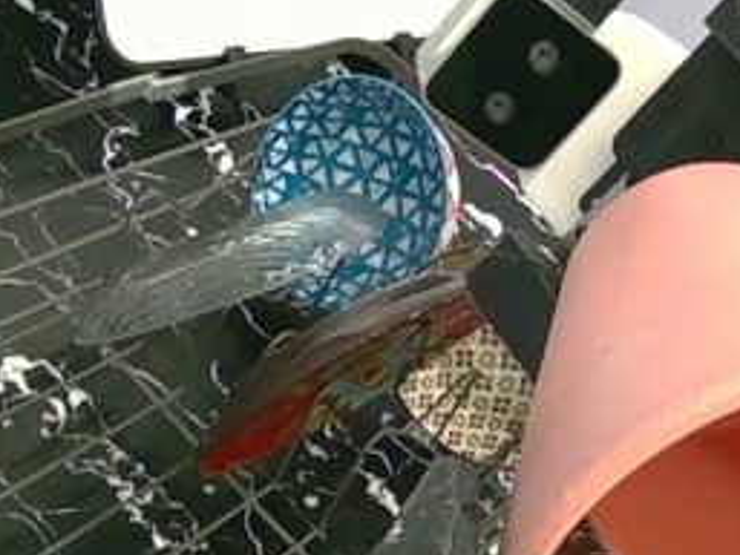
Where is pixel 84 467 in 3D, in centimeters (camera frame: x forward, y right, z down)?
(51.1, -12.4, 8.4)

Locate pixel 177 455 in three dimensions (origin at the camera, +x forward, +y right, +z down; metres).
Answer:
(0.532, -0.088, 0.083)

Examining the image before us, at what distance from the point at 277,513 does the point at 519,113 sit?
0.932ft

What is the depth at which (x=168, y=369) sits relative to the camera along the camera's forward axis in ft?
1.852

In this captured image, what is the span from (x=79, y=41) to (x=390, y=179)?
0.250 meters

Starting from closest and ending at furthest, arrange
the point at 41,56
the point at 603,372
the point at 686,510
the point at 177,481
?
the point at 603,372 → the point at 686,510 → the point at 177,481 → the point at 41,56

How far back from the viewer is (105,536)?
492 mm

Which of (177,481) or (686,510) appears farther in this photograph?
(177,481)

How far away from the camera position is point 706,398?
10.0 centimetres

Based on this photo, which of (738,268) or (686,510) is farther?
(686,510)

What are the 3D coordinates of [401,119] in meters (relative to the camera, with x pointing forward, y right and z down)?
(0.553, 0.017, -0.076)

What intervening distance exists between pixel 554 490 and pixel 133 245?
1.704 feet

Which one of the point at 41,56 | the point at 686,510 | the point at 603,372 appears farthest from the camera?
the point at 41,56

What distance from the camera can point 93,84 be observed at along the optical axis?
68.3 centimetres

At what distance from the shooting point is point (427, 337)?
1.665 ft

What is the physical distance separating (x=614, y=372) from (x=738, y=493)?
0.290 feet

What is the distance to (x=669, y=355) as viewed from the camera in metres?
0.115

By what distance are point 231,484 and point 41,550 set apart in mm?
91

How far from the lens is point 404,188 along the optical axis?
55.2cm

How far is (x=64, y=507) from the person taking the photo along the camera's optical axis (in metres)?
0.495

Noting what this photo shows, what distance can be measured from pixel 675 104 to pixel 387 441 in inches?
13.45

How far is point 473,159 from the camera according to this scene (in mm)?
775
